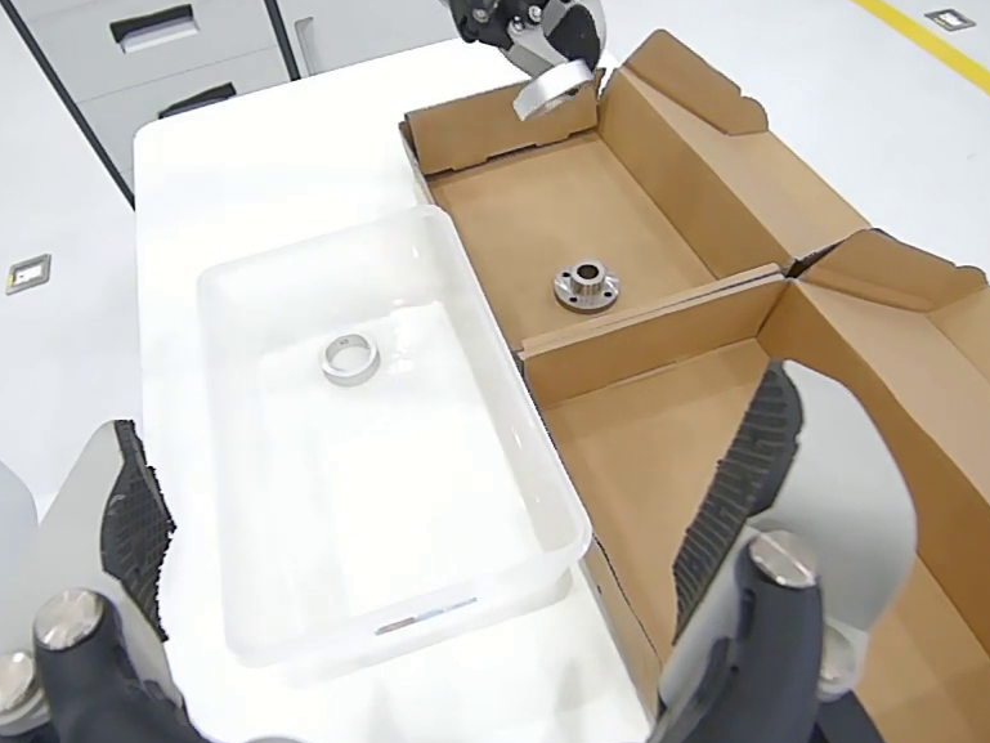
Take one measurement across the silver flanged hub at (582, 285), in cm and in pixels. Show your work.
True size: about 5.5 cm
Edge pixels: (554, 285), (618, 285)
Size in the image = 618 - 554 = 64 px
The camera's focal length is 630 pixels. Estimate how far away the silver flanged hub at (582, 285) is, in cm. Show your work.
Depth = focal length * true size / size in the image = 630 * 5.5 / 64 = 54.1 cm
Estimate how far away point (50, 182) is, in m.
1.779
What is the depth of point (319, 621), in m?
0.412
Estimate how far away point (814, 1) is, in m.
2.072
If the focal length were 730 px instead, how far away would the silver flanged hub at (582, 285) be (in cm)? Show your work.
Depth = focal length * true size / size in the image = 730 * 5.5 / 64 = 62.7 cm
